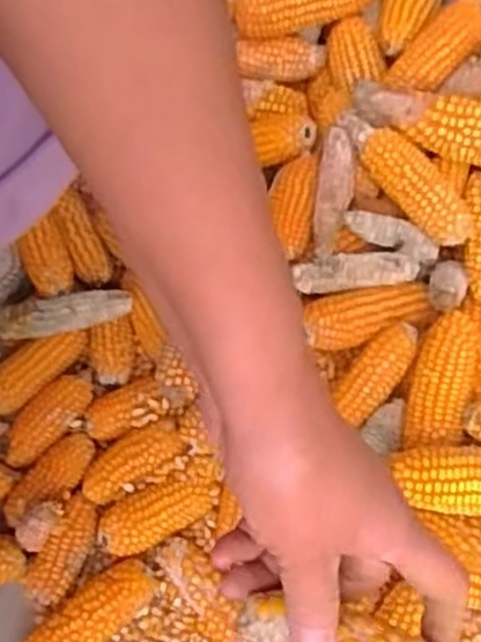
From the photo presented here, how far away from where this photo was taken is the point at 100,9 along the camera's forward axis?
267 mm

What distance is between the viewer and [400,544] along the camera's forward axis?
32.7 centimetres

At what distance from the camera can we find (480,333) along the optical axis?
23.95 inches

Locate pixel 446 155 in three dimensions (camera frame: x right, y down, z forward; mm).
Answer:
(145, -117, 615)

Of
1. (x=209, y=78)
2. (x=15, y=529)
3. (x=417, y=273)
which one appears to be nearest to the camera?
(x=209, y=78)

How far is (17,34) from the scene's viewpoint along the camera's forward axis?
276mm

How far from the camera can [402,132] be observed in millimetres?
613

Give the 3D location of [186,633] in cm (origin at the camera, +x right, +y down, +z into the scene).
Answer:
(-3.9, 22.8, 58.0)

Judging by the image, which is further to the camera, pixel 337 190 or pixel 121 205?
pixel 337 190

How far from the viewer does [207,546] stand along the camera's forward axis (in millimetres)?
591

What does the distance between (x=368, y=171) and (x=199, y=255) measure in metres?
0.361

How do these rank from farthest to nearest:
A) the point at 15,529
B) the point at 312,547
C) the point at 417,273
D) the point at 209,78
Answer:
the point at 417,273 → the point at 15,529 → the point at 312,547 → the point at 209,78

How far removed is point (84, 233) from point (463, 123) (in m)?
0.289

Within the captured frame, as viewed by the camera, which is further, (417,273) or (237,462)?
(417,273)

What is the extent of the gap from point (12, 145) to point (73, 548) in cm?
32.1

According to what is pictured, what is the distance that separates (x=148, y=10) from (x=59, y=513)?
1.283 feet

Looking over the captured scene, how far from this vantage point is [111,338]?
0.628m

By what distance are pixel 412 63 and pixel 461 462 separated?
294 millimetres

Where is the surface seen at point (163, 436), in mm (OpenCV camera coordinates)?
(-57, 86, 596)

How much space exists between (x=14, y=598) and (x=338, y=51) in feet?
1.618

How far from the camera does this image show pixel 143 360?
2.098 feet

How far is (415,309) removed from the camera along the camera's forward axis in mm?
612
